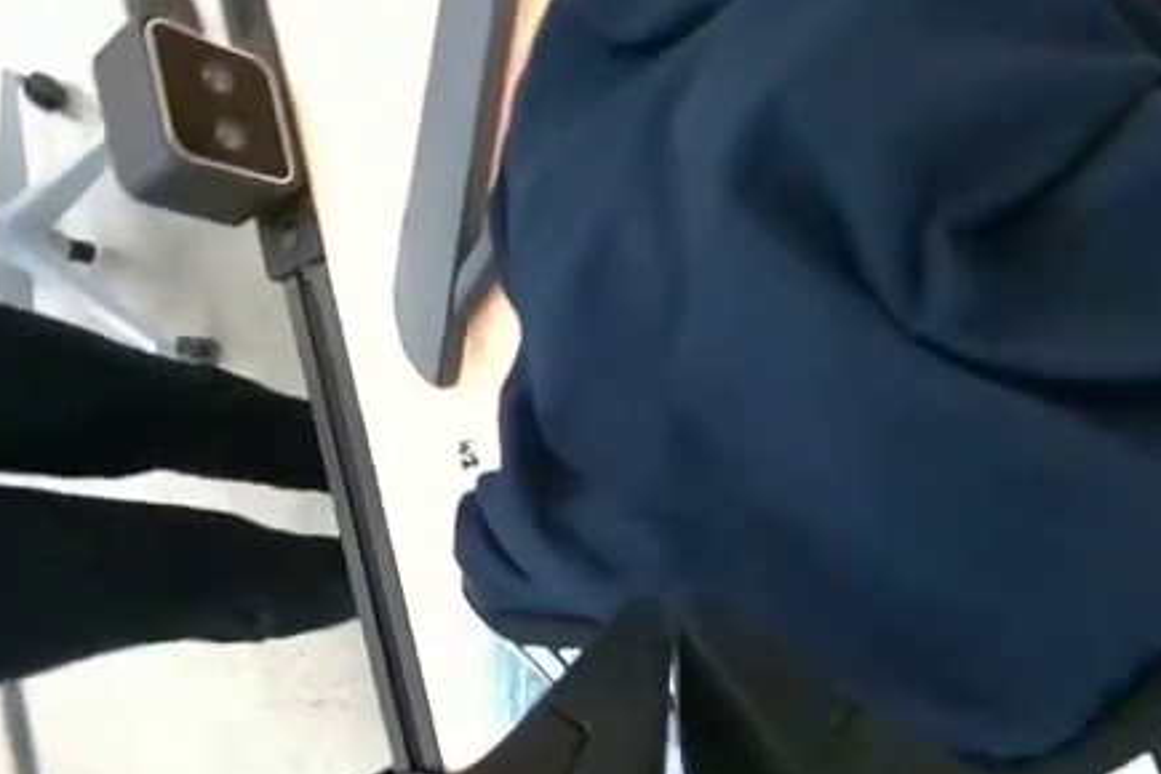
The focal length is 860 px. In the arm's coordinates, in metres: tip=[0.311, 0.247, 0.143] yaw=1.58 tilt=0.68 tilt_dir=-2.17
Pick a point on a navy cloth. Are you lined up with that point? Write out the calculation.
Navy cloth: pixel (967, 391)
Going straight down, the gripper lands at: (749, 602)
Error right in the picture ≈ 0.033 m
Error up in the picture ≈ 0.030 m
Picture right, in the arm's axes = (cos(yaw), sin(yaw)) = (cos(1.58), sin(1.58)) = (-0.009, 1.000)
Picture up, in the arm's axes = (-sin(yaw), cos(yaw)) = (-1.000, -0.009)
Move = error right × picture right + error up × picture up = 0.033 × (-0.009, 1.000) + 0.030 × (-1.000, -0.009) = (-0.030, 0.033) m
Goal = tip + move = (0.311, 0.247) + (-0.030, 0.033) = (0.281, 0.280) m
Distance to move = √((-0.030)² + 0.033²) = 0.045 m
Lined up (within 0.02 m)? 0.045 ≥ 0.02, so no
